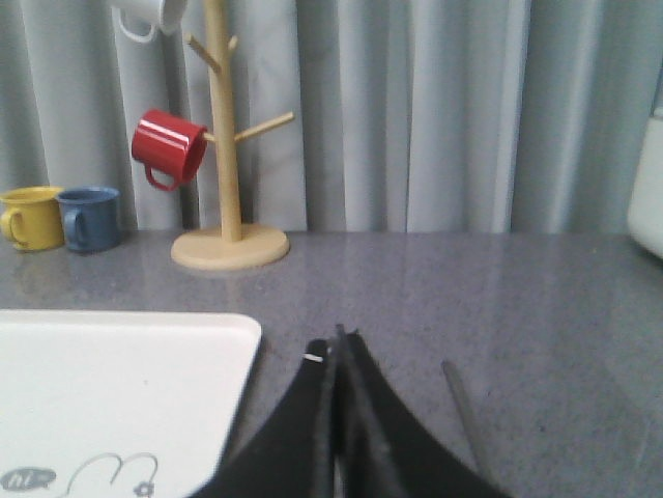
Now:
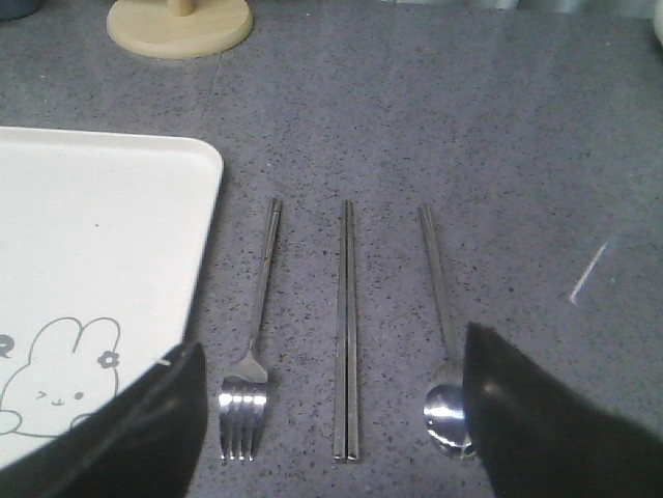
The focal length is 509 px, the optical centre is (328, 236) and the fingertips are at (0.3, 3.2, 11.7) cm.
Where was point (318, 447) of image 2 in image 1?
out of view
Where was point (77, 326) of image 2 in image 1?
[117, 461]
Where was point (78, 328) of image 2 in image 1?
[118, 463]
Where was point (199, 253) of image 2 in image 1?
[235, 401]
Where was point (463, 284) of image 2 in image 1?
[494, 425]
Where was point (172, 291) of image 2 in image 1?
[209, 432]
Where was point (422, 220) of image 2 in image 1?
[446, 374]
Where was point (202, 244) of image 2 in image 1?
[238, 393]
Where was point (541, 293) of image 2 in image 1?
[573, 431]
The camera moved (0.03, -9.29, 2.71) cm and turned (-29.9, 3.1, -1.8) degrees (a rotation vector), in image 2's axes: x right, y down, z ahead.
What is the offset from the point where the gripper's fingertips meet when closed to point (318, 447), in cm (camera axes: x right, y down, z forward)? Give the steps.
Match in image 1: out of view, so can't triangulate
Depth by eye ≈ 26.6 cm
Right of the camera = (x − centre x) × depth ÷ focal length = (318 − 328) × 26.6 ÷ 509 = -0.5 cm
Down from the camera = (y − centre y) × depth ÷ focal length = (447 − 236) × 26.6 ÷ 509 = 11.0 cm
From the fingertips = (right, down, depth) − fingertips = (-0.5, 11.0, 26.6) − (0.3, 3.2, 11.7) = (-0.8, 7.8, 14.9) cm
Between the fingers? no
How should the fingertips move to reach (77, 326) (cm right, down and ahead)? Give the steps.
Match in image 1: (117, 461)
Lens distortion: small
With the camera's turn undone = (117, 461) rotated by (29.9, -3.1, 1.8) degrees = (99, 177)
Shift in y = 177 − 326 = -149 px
Pixels from centre = 177 − 236 = -59 px
Depth = (focal length × move down − pixels from centre × move ahead) ÷ shift = (509 × (-9.29) − (-59) × 2.71) ÷ (-149) = (-4728.61 − (-159.89)) ÷ (-149) = -4568.72 ÷ (-149) = 30.7 cm
Right of the camera ≈ -15.0 cm
Down from the camera ≈ 5.3 cm
From the fingertips = (right, down, depth) − fingertips = (-15.0, 5.3, 30.7) − (0.3, 3.2, 11.7) = (-15.3, 2.1, 19.0) cm
Between the fingers? no
